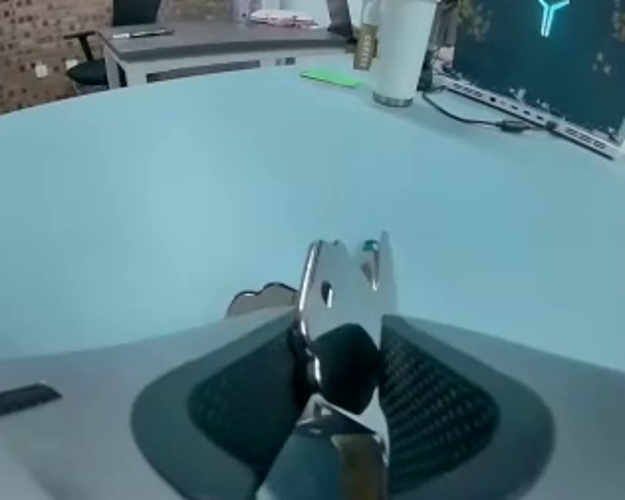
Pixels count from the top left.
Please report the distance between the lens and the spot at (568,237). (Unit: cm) I'd say 20.7 centimeters.
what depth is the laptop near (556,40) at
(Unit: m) I'd say 0.283 meters.
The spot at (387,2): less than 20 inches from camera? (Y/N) Y
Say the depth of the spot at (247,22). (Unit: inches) 44.4 inches or so.
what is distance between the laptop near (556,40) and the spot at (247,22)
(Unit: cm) Estimated: 134.5 centimeters.
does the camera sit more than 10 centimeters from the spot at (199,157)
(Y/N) Y
